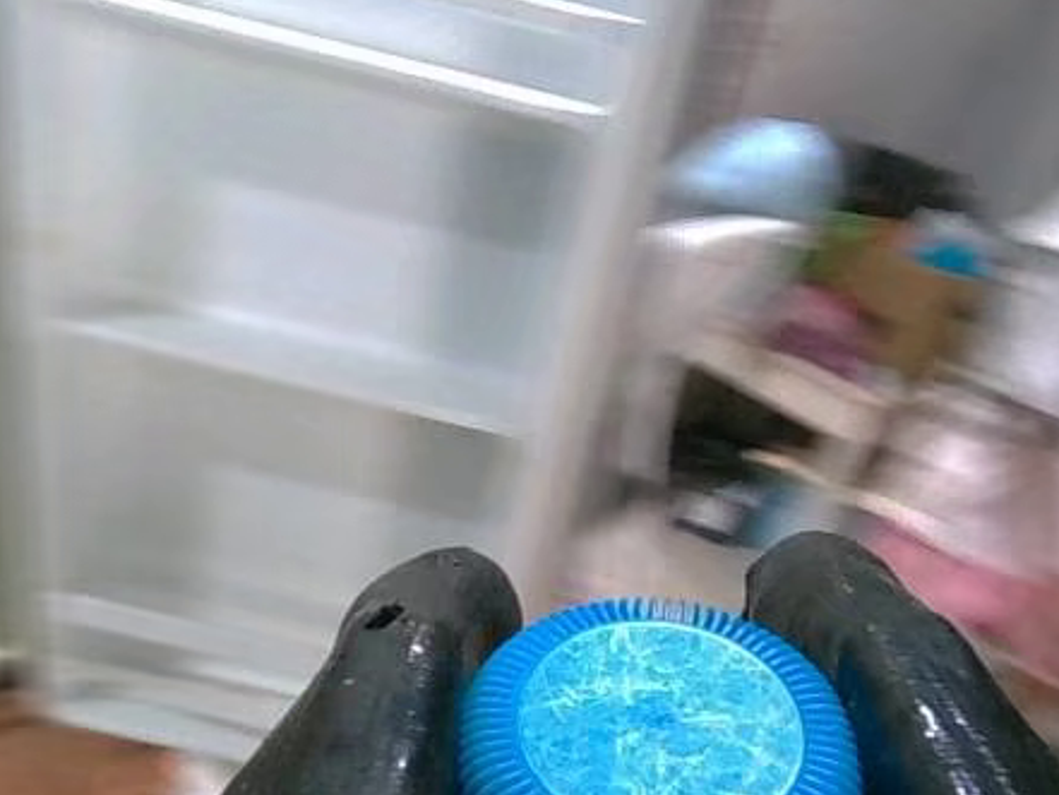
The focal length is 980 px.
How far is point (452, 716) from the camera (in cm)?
7.3
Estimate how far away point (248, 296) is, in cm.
69.6
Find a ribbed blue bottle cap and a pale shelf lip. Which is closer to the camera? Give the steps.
Ribbed blue bottle cap: at (659, 769), depth ≈ 6.7 cm
Pale shelf lip: at (258, 349), depth ≈ 67.1 cm
Compare the depths: 6.7 < 67.1
Closer: ribbed blue bottle cap
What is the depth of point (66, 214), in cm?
63.8
